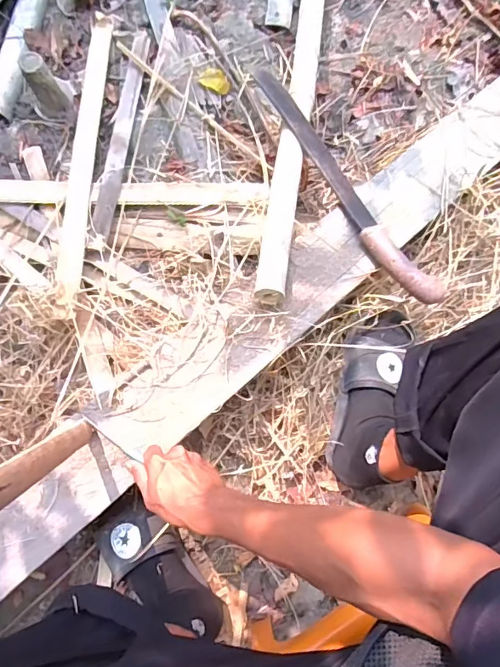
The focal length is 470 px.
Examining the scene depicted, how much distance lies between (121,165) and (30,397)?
38.3 centimetres

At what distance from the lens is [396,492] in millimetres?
701

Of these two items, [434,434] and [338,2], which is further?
[338,2]

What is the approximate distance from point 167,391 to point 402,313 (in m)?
0.352

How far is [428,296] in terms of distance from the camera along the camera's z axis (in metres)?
0.627

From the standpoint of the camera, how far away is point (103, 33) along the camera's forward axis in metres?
0.873

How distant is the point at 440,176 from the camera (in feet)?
2.275

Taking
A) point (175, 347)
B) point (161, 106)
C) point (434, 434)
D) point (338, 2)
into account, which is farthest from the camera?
point (338, 2)

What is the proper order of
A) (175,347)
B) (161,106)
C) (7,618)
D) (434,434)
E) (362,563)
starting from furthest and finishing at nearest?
(161,106), (7,618), (175,347), (434,434), (362,563)

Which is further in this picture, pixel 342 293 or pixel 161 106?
pixel 161 106

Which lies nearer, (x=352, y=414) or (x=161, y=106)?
(x=352, y=414)

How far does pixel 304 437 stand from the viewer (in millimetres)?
679

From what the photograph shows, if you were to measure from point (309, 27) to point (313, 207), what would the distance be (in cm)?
27.5

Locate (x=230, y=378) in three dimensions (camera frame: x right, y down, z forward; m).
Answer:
(-0.025, 0.058, 0.594)

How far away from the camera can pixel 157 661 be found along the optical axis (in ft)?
1.170

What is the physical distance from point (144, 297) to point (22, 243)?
210mm

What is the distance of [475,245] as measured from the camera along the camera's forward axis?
721mm

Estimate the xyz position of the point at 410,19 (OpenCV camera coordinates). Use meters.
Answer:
(0.285, -0.553, 0.898)

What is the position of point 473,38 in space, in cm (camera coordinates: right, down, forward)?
(38.5, -50.4, 86.8)

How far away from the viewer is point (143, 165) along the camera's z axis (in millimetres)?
802

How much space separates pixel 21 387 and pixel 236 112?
568mm

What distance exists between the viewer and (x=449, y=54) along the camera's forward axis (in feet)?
2.843

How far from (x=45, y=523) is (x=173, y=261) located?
417 millimetres
